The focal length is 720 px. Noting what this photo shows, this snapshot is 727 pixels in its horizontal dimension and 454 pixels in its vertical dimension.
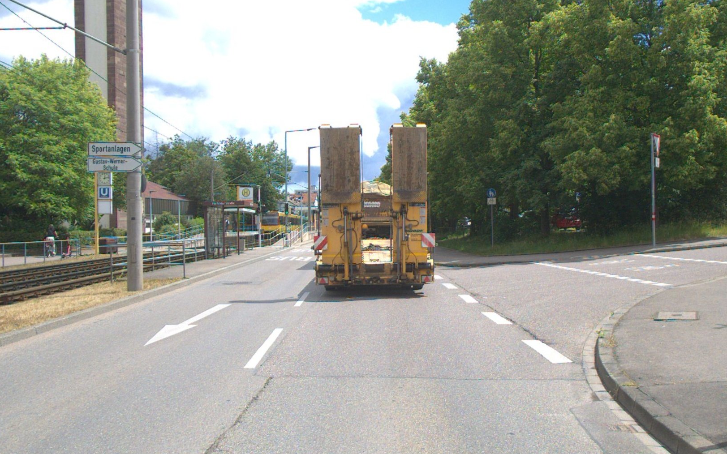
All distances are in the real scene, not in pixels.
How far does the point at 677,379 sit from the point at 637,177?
2206 centimetres

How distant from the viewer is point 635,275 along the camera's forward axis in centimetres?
1657

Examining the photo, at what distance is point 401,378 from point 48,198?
1422 inches

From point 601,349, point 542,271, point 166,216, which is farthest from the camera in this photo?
point 166,216

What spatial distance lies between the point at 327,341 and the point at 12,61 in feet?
159

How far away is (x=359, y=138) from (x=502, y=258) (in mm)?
14813

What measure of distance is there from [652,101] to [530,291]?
15.9m

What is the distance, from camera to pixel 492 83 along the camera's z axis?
32598 millimetres

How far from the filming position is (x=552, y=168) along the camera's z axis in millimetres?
32886

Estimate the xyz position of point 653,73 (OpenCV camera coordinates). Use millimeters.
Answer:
(11025, -5567, 27272)

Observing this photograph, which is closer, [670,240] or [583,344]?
[583,344]

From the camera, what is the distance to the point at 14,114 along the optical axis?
133 feet

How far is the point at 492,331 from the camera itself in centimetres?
1035

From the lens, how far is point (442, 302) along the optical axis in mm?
14124

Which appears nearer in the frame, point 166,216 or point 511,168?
point 511,168

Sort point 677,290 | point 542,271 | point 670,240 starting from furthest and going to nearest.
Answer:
point 670,240, point 542,271, point 677,290

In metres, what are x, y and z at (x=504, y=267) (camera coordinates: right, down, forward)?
(4.54, 1.24, 23.25)

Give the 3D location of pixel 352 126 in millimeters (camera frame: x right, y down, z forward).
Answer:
(-221, -1962, 14739)

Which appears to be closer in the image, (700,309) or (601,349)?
(601,349)

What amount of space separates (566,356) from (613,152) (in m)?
19.9

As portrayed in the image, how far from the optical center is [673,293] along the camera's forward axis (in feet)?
40.2

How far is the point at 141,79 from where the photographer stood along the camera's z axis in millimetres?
72548

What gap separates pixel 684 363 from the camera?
7136 millimetres
